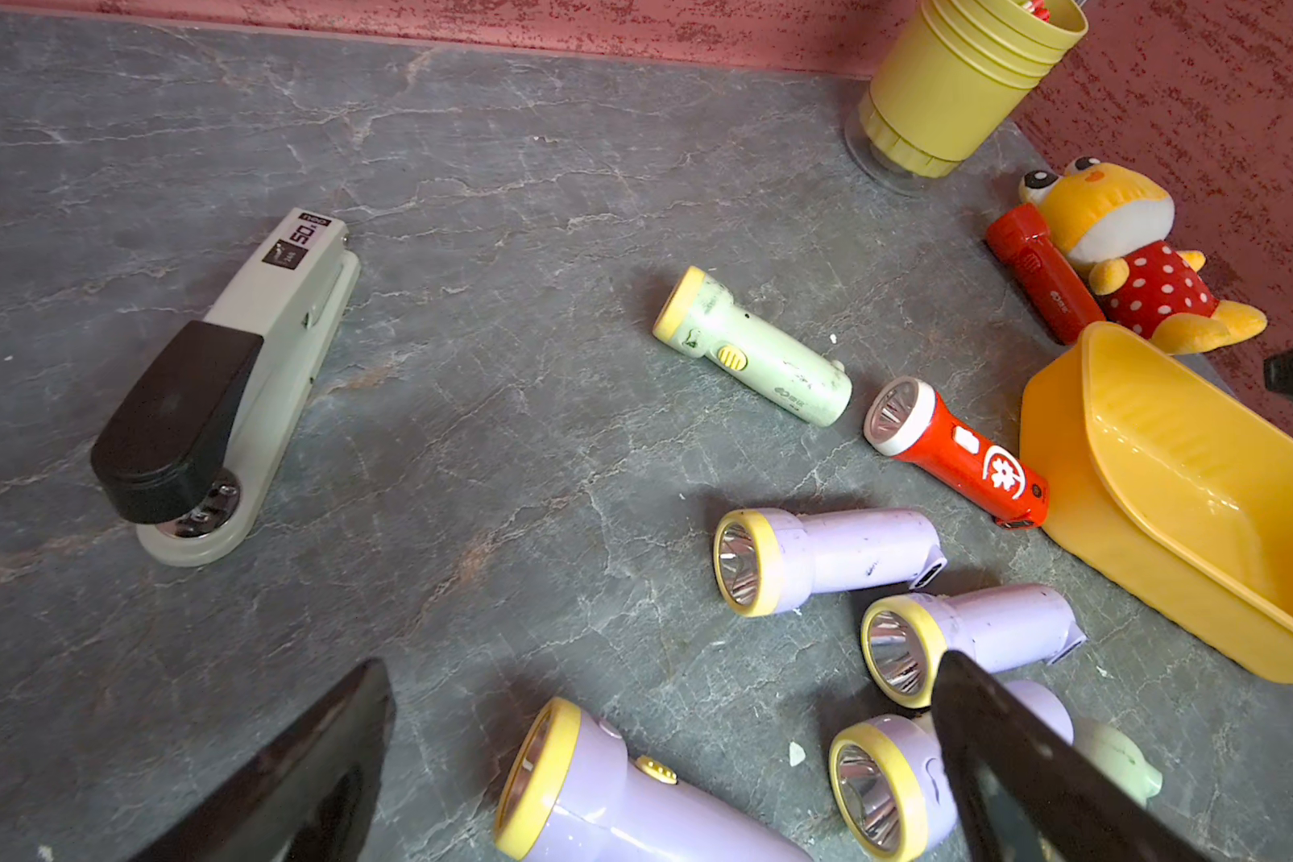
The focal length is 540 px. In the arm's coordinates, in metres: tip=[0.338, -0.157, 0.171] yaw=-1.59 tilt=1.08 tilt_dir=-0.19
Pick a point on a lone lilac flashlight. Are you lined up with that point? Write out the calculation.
Lone lilac flashlight: pixel (590, 792)
Going straight down, the gripper lands at: (555, 720)
Offset right in the picture ≈ 0.013 m
Offset up in the picture ≈ -0.019 m
Picture right, in the arm's axes = (cos(yaw), sin(yaw)) = (cos(-1.59), sin(-1.59)) = (-0.019, -1.000)
Picture up, in the arm's axes = (-sin(yaw), cos(yaw)) = (1.000, -0.019)
Move = offset right * picture right + offset up * picture up = 0.013 * (-0.019, -1.000) + (-0.019) * (1.000, -0.019) = (-0.019, -0.013) m
Target = tip + move = (0.338, -0.157) + (-0.019, -0.013) = (0.319, -0.170) m
Distance to move = sqrt((-0.019)^2 + (-0.013)^2) = 0.023 m
Lined up (within 0.02 m)? 0.023 >= 0.02, so no
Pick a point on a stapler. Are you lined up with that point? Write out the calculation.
Stapler: pixel (230, 379)
Going straight down, the gripper lands at: (555, 720)
Offset right in the picture ≈ -0.130 m
Offset up in the picture ≈ 0.096 m
Picture right, in the arm's axes = (cos(yaw), sin(yaw)) = (cos(-1.59), sin(-1.59)) = (-0.019, -1.000)
Picture up, in the arm's axes = (-sin(yaw), cos(yaw)) = (1.000, -0.019)
Move = offset right * picture right + offset up * picture up = -0.130 * (-0.019, -1.000) + 0.096 * (1.000, -0.019) = (0.098, 0.128) m
Target = tip + move = (0.338, -0.157) + (0.098, 0.128) = (0.436, -0.029) m
Distance to move = sqrt(0.098^2 + 0.128^2) = 0.161 m
Lined up (within 0.02 m)? 0.161 >= 0.02, so no
